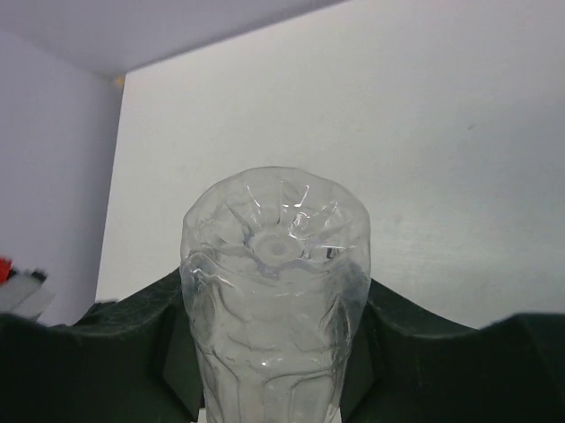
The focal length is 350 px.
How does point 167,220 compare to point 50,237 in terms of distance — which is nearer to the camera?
point 167,220

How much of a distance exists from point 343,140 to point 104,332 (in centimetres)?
46.5

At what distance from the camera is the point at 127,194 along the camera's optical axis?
0.74 metres

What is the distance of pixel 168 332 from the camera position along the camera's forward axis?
0.08 m

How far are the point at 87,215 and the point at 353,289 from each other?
2.711ft

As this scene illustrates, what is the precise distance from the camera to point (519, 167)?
375mm

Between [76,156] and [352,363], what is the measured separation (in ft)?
2.75

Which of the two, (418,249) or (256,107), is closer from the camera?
(418,249)

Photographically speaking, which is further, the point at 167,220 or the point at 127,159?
the point at 127,159

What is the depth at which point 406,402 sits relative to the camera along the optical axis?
0.199 ft

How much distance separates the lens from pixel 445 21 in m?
0.44

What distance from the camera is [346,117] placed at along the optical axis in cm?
49.2

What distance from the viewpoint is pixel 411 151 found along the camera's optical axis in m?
0.44

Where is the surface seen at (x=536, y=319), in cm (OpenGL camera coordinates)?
(2.5, -1.1, -3.4)

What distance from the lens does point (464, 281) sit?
0.39 meters

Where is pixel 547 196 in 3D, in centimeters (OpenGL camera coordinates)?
(27.0, 1.5, -35.8)

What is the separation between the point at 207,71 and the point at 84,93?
325 mm

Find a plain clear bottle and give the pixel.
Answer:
(273, 293)
